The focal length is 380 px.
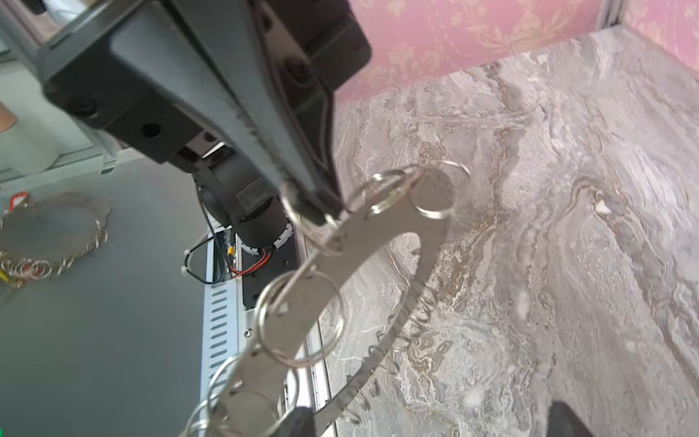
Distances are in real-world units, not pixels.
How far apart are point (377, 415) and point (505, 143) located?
0.405 meters

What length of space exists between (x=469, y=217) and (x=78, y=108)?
431 mm

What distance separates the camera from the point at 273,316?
0.394ft

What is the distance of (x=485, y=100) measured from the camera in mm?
636

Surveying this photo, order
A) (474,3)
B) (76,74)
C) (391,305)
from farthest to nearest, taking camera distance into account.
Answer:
(474,3)
(391,305)
(76,74)

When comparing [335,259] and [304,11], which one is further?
[304,11]

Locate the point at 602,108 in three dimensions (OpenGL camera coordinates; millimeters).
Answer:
(419, 172, -562)

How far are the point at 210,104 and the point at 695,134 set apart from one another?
0.676 metres

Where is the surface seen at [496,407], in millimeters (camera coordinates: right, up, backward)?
(143, -172, -356)

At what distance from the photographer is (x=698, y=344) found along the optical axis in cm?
33.1

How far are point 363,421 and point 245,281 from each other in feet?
0.728

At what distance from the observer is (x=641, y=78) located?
1.916 feet

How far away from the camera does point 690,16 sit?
1.871 ft

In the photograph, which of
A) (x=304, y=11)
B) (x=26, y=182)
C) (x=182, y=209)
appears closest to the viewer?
(x=304, y=11)

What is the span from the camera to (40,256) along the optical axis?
63.0 cm

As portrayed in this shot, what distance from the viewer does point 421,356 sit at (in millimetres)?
407

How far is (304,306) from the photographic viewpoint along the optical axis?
0.120 metres

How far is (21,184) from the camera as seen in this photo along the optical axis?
2.497 ft

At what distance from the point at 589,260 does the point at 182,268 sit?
519mm

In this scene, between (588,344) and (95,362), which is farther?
(95,362)

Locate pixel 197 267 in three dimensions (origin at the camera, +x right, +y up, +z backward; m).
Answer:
(-0.191, -0.059, -0.558)

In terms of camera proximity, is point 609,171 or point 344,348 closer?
point 344,348

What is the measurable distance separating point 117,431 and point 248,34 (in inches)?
18.01
